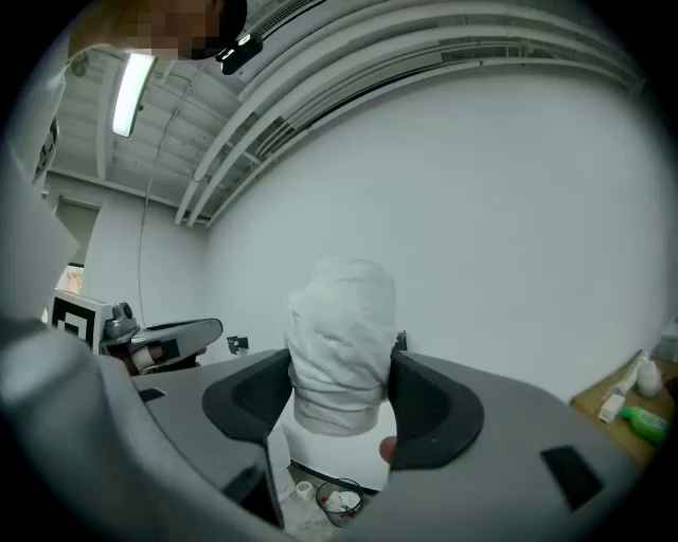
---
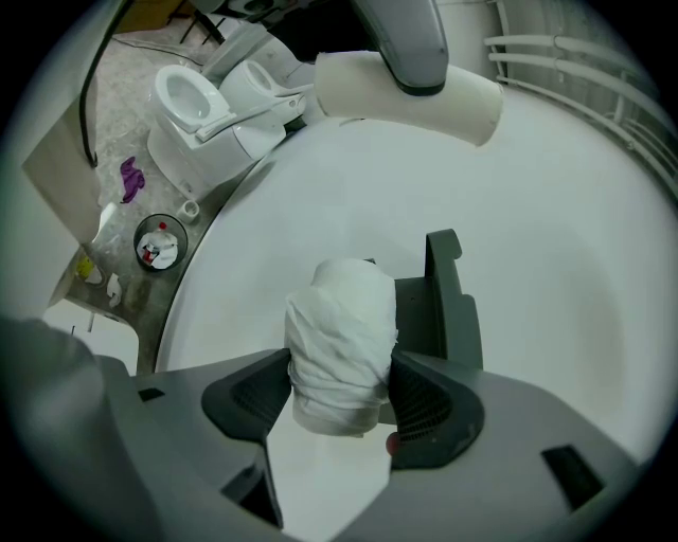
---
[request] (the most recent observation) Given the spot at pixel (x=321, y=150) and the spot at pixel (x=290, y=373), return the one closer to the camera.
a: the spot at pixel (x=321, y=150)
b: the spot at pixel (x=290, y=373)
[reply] b
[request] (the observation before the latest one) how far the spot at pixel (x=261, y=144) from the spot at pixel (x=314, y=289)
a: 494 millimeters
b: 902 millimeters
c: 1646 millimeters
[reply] c
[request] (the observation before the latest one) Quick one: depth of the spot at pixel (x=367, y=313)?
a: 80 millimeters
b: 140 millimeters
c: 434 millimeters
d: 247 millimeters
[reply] a
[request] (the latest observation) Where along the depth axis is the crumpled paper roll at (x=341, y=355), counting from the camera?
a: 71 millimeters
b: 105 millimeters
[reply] a
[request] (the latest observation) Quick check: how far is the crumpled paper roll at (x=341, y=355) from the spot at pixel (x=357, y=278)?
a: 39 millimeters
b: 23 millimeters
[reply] a
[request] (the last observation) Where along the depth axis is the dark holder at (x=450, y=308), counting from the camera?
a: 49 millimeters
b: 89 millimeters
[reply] b
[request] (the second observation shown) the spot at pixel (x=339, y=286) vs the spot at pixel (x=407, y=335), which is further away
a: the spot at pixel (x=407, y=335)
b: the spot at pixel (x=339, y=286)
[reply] a
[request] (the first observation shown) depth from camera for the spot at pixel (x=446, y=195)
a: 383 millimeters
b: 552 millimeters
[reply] b
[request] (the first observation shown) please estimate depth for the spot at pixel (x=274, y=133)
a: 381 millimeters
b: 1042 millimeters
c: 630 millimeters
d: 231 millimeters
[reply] b
